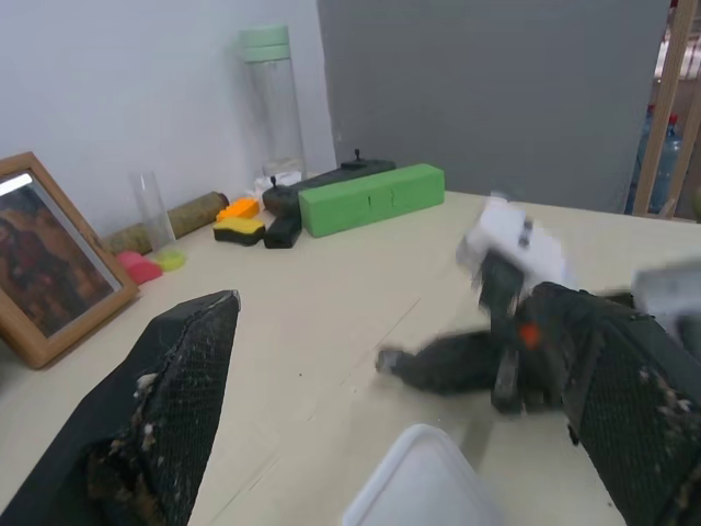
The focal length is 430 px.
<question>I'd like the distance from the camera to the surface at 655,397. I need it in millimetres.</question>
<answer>63 mm.</answer>
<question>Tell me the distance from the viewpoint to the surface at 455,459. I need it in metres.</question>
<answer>0.176 m.</answer>
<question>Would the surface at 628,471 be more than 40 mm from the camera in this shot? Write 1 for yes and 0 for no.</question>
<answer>1</answer>
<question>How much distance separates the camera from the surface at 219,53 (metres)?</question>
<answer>0.666 m.</answer>
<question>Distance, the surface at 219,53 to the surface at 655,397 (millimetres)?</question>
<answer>737 mm.</answer>
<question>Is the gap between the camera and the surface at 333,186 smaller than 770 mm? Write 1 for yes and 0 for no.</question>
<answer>1</answer>
